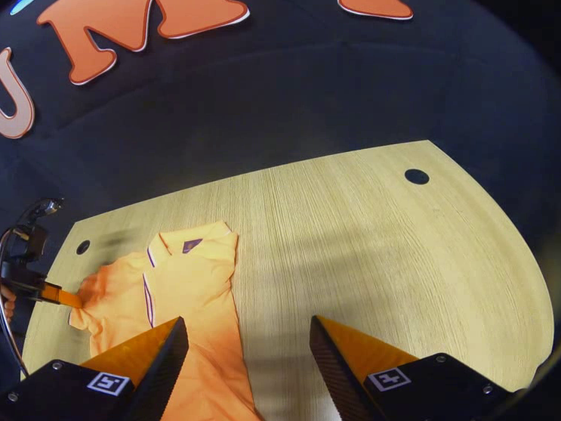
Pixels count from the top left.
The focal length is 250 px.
Input: Looking at this photo, what's the depth of pixel 403,344 in cm? Tell me briefly.
Output: About 21.9 cm.
Input: Estimate the distance from the camera to the black cloth wall located at 285,95. [cm] Tell me briefly.
Output: Somewhere near 40.7 cm.
Input: Checking: how far is the pale wooden table located at 399,261 from my camera right now in cm? Tell me briefly.
Output: About 31.0 cm from the camera.
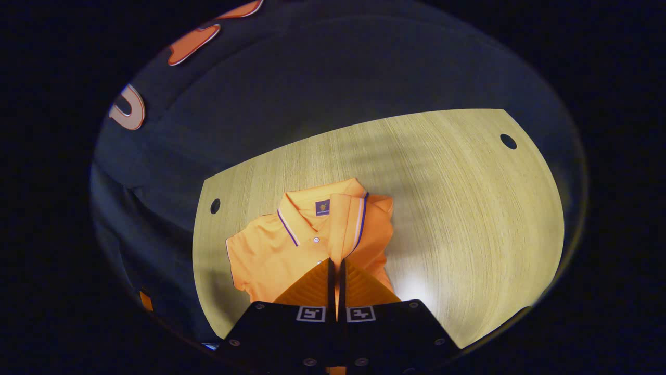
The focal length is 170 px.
Input: Looking at this photo, what's the depth of pixel 318,275 in cm? Tell me briefly.
Output: About 11.2 cm.
Input: Estimate the distance from the camera to the wooden table located at 469,208. [cm] Tell me briefly.
Output: Somewhere near 20.8 cm.
Input: Checking: how far is pixel 391,123 from my camera right now in cm? Tell me briefly.
Output: About 33.9 cm from the camera.
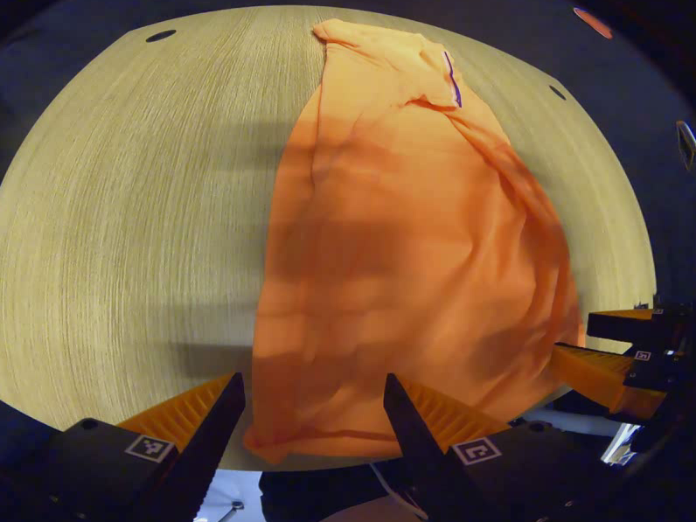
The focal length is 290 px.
Input: Looking at this photo, what's the depth of the wooden table located at 122,208 in cm? Tell me briefly.
Output: About 16.2 cm.
Input: Estimate the distance from the camera to pixel 401,155. [cm] Tell me briefly.
Output: Somewhere near 22.0 cm.
Input: Checking: how far is the orange shirt located at 402,244 from my camera right now in cm? Tell me briefly.
Output: About 19.9 cm from the camera.
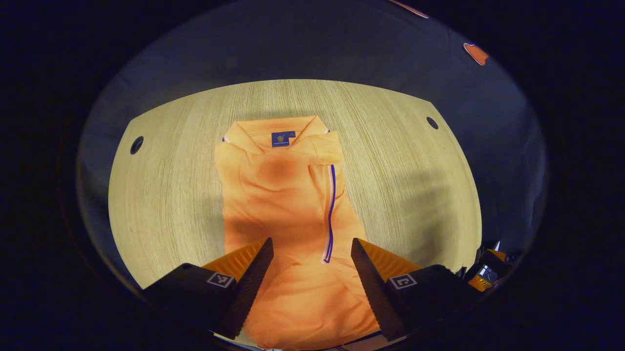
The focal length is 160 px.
Input: Looking at this photo, what's the depth of the orange shirt located at 288,195 in cm? Tell me briefly.
Output: About 22.4 cm.
Input: Estimate the distance from the camera to pixel 207,137. [cm] Tell me briefly.
Output: Somewhere near 24.5 cm.
Input: Checking: how far is pixel 348,169 from my camera right now in cm? Tell me briefly.
Output: About 26.2 cm from the camera.
